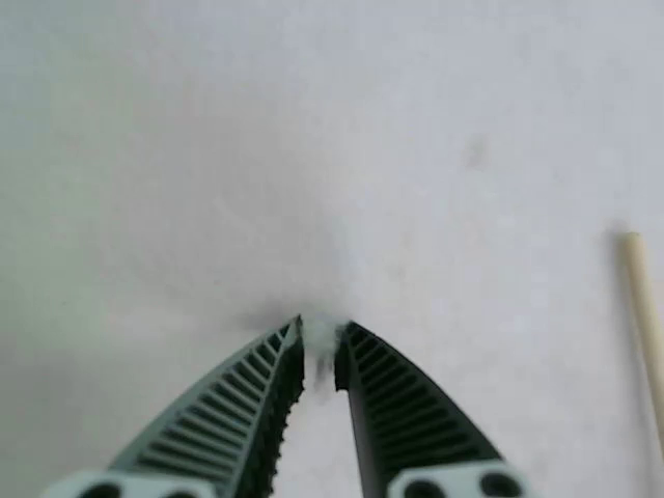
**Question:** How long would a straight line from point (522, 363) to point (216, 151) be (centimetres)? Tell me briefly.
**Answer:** Point (216, 151) lies at a distance from point (522, 363) of about 11.4 cm.

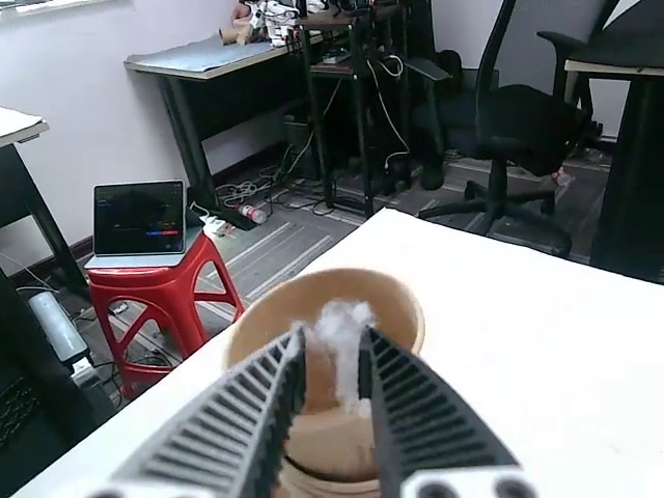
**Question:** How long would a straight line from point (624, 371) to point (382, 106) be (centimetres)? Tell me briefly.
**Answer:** Point (382, 106) lies at a distance from point (624, 371) of about 172.4 cm.

